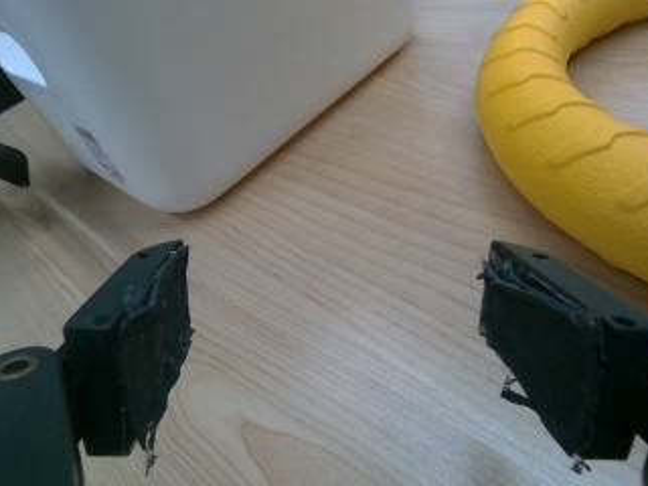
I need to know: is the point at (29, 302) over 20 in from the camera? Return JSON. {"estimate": false}
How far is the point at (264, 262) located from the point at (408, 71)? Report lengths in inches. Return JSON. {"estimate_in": 7.0}
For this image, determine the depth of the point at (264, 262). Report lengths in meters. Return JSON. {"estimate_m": 0.212}
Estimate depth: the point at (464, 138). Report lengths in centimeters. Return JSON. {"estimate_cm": 23.8}
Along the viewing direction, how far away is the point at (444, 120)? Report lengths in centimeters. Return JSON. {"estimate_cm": 25.5}
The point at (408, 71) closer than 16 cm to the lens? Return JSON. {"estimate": false}
